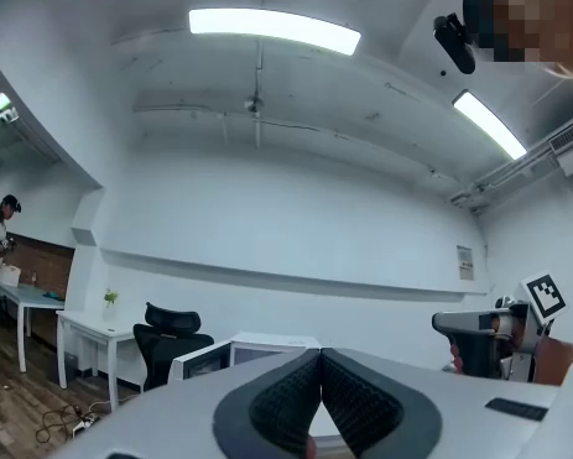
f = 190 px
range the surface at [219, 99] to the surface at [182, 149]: 2.5 ft.
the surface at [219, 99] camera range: 6.6 ft.
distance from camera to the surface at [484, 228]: 7.3 ft.
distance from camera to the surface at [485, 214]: 7.4 ft.
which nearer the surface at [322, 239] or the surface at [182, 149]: The surface at [322, 239].
